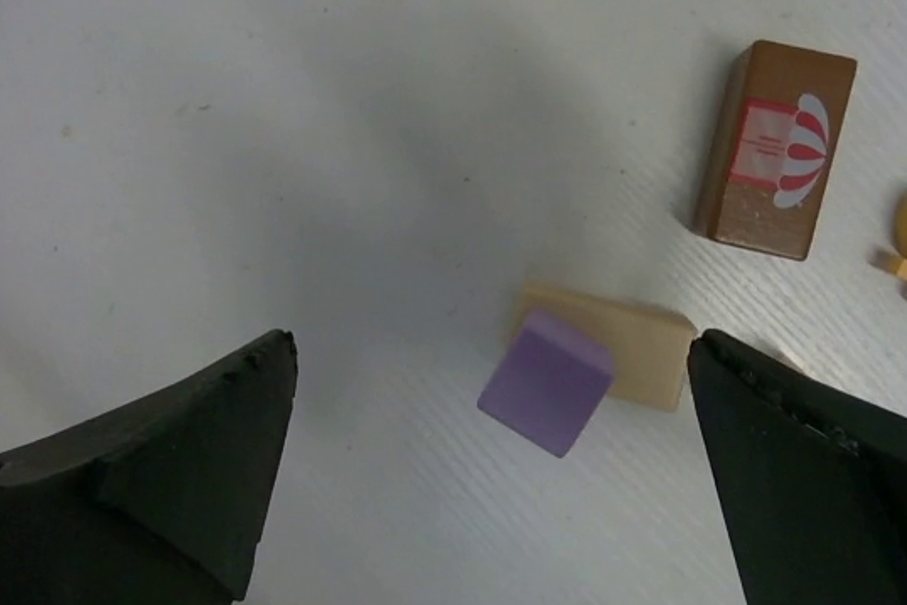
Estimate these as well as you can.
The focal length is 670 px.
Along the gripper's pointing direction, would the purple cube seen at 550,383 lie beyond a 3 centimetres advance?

no

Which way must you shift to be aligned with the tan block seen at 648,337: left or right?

To line up with the tan block seen at 648,337, the gripper must shift right.

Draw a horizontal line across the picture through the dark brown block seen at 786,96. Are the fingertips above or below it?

The fingertips appear below the dark brown block seen at 786,96 in the picture.

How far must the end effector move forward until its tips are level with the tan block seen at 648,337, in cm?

The approach-axis offset between the TCP and the tan block seen at 648,337 is 4.1 centimetres.

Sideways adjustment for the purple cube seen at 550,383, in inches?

The lateral shift required before the jaws line up with the purple cube seen at 550,383 is 0.6 inches right.

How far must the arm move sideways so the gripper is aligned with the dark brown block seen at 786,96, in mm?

Laterally, the dark brown block seen at 786,96 lies away from the gripper tips by 84 millimetres right.

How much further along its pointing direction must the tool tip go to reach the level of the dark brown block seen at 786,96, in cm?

In the pointing direction, the distance still to close between the jaws and the dark brown block seen at 786,96 is 7.4 centimetres.

